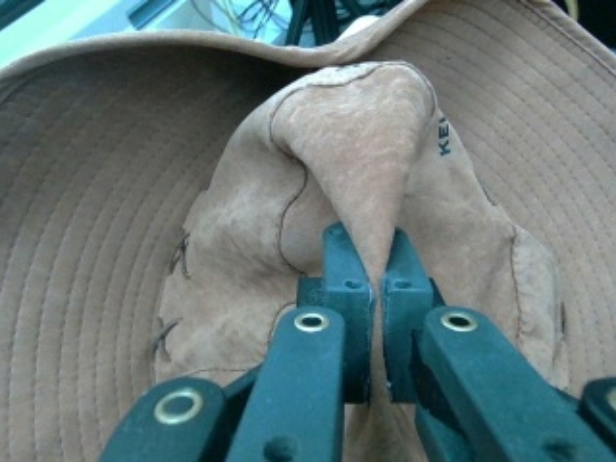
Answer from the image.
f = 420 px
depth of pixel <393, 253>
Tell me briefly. The depth of pixel <393, 253> is 3.8 in.
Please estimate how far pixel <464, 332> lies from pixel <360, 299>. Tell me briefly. The distance separating pixel <464, 332> and pixel <360, 299> is roughly 0.8 in.
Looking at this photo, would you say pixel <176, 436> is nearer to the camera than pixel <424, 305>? yep
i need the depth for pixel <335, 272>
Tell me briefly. In this image, the depth of pixel <335, 272> is roughly 3.5 in.
